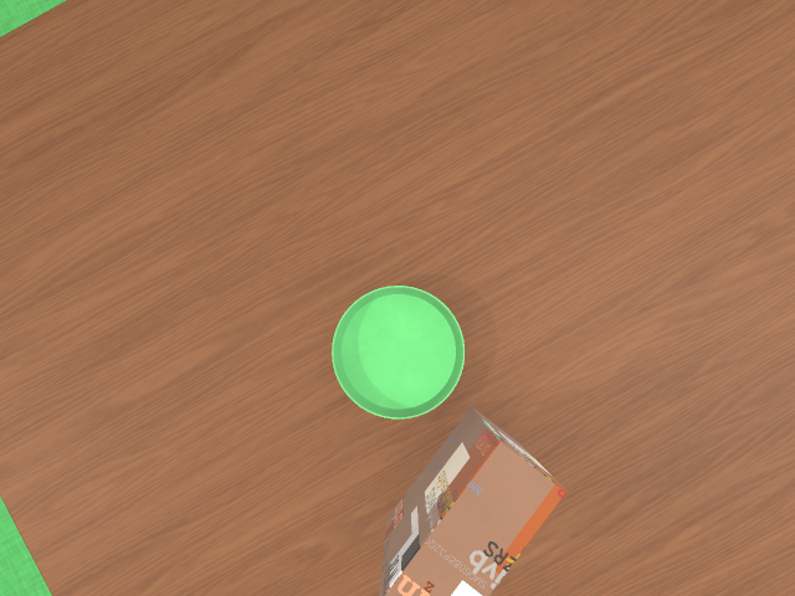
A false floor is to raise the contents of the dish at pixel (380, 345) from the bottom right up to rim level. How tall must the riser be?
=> roughly 1.3 cm
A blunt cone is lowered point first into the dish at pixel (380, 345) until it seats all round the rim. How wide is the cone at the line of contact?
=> roughly 8.9 cm
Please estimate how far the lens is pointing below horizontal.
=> roughly 87°
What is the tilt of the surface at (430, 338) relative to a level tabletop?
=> roughly 0°
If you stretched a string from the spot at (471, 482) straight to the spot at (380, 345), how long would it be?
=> roughly 15.3 cm
